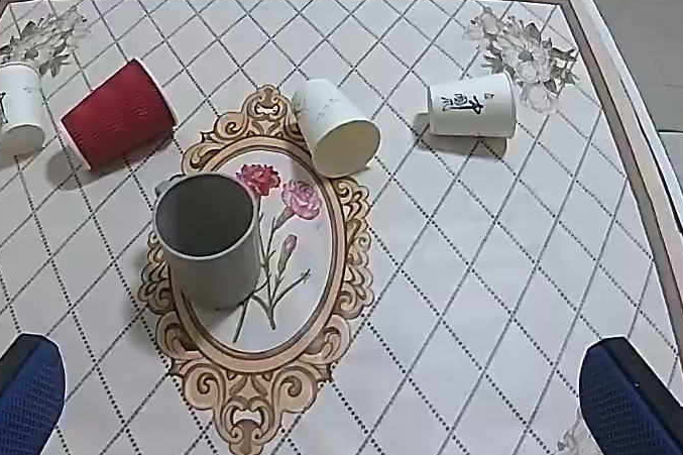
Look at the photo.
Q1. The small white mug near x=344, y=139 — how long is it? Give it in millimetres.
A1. 102 mm

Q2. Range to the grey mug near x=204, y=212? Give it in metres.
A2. 0.525 m

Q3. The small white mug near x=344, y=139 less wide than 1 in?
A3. nope

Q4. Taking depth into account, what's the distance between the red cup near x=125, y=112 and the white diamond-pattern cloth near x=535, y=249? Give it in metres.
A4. 0.433 m

